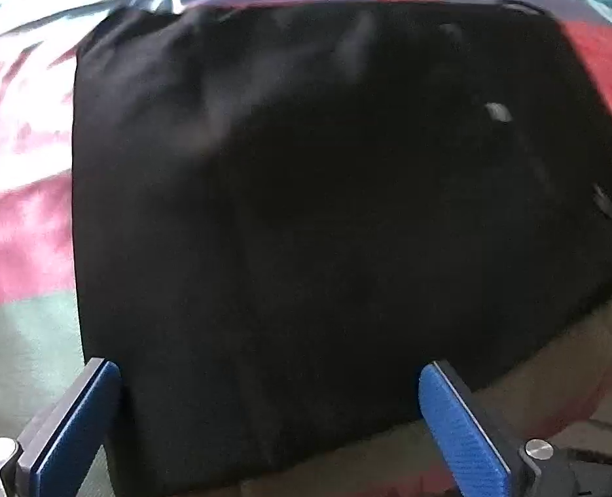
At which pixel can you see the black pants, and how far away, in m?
[338,216], 0.142 m

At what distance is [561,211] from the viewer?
0.16 m

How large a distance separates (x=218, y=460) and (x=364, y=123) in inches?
5.32

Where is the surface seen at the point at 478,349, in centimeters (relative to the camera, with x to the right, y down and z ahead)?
(6.4, 3.7, 13.7)

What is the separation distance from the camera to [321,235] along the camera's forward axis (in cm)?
13.9

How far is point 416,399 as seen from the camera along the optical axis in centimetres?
12.7

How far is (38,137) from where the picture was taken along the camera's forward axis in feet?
0.66

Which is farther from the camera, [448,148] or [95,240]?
[448,148]

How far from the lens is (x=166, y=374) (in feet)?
0.39

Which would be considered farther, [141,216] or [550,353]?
[550,353]

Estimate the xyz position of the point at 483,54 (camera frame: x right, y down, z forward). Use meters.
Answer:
(0.099, -0.105, 0.187)

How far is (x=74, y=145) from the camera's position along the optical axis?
6.29 inches

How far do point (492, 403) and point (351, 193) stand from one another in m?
0.11

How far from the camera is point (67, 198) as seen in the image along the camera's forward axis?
0.18m

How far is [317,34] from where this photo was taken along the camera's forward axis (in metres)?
0.19

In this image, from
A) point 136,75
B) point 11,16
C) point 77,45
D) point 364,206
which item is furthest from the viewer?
point 11,16

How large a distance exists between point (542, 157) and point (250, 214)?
13.8cm
